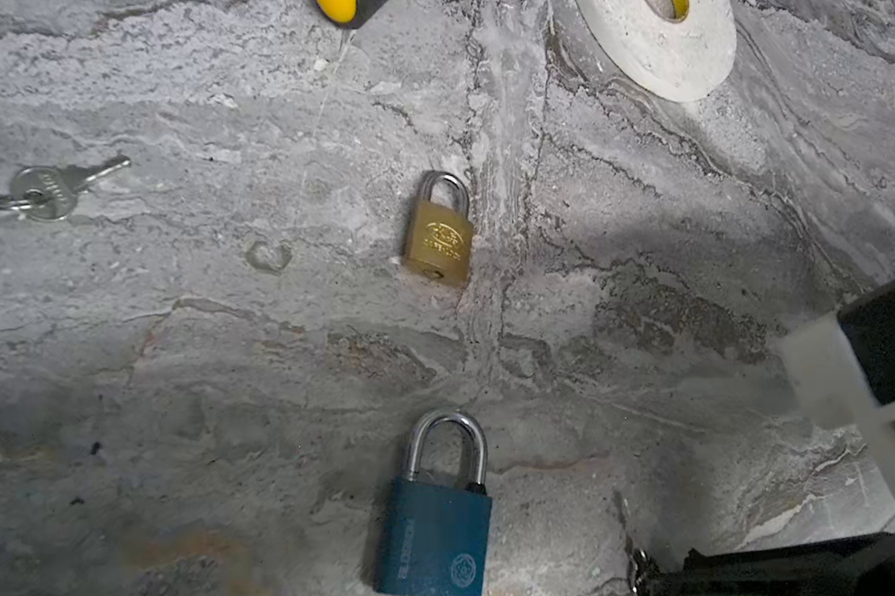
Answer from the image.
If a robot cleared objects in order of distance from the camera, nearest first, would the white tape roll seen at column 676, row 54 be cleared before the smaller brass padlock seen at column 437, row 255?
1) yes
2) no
2) no
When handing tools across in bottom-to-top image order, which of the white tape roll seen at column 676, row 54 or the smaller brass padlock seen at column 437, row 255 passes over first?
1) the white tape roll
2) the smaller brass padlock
2) the smaller brass padlock
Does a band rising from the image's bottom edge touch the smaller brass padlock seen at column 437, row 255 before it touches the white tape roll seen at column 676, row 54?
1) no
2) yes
2) yes
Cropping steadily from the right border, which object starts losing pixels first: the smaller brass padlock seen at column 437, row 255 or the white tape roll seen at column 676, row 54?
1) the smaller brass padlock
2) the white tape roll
2) the white tape roll
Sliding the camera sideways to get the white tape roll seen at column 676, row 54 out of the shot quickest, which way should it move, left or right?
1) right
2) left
2) left
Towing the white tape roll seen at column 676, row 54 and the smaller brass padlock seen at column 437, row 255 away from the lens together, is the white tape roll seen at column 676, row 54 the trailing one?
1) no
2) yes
1) no
